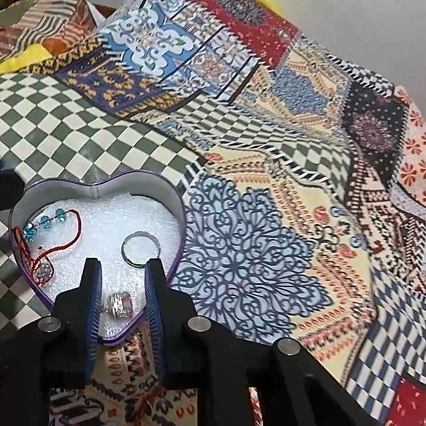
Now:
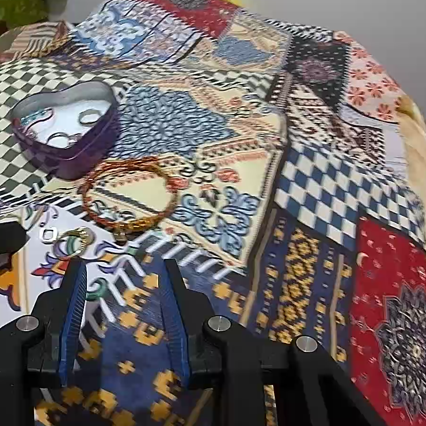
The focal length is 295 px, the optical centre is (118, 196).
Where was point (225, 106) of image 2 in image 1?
[308, 219]
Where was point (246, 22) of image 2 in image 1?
[306, 53]
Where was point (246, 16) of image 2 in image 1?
[306, 45]
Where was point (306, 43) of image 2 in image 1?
[364, 93]
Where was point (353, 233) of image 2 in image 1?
[389, 402]
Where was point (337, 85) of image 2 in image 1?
[393, 158]
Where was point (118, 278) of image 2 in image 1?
out of view
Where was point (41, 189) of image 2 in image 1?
hidden
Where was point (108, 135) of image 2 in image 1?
hidden
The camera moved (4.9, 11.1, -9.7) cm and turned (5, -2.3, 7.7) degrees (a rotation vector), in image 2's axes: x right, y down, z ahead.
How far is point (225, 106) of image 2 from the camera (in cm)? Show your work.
Same point in image 1: (308, 219)
Lens distortion: too large to triangulate
Depth ≈ 29.1 cm
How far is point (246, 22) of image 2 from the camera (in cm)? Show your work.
Same point in image 1: (306, 53)
Lens distortion: too large to triangulate
Depth ≈ 53.7 cm
